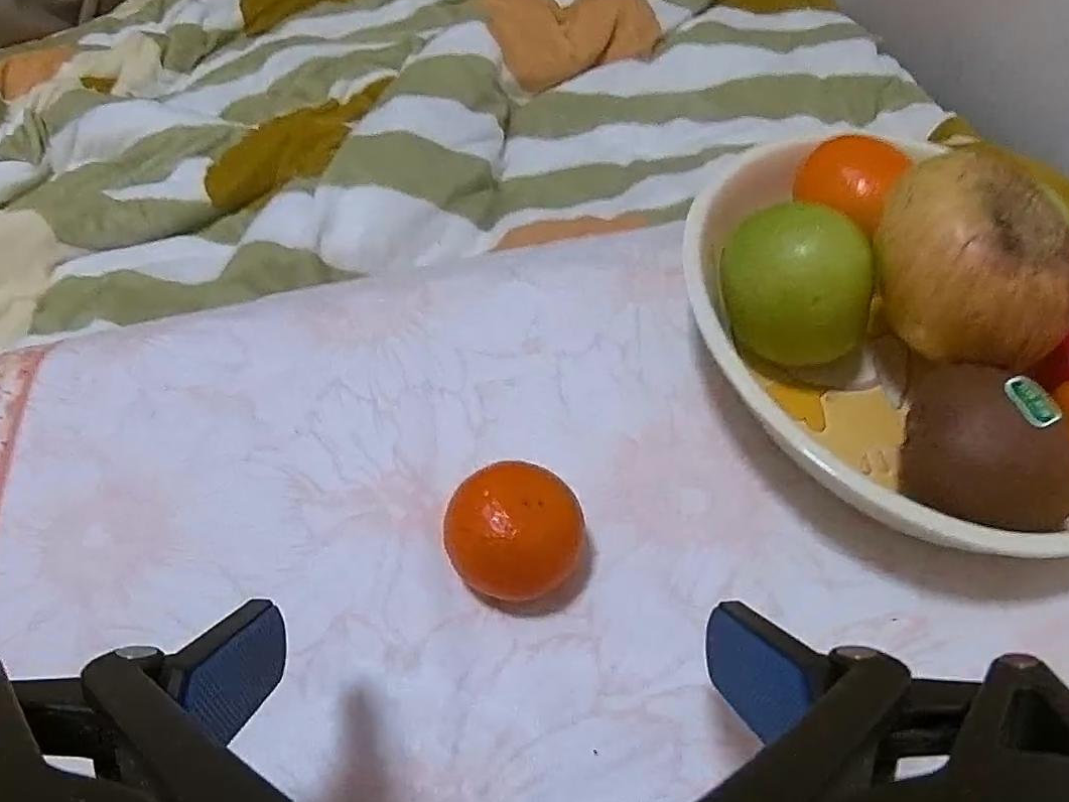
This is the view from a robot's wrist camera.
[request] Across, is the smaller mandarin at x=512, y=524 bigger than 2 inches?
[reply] No
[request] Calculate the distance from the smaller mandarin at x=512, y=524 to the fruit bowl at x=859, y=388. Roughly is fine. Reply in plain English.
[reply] It comes to 5 inches.
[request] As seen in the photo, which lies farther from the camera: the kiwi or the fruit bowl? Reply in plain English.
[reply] I'd go with the fruit bowl.
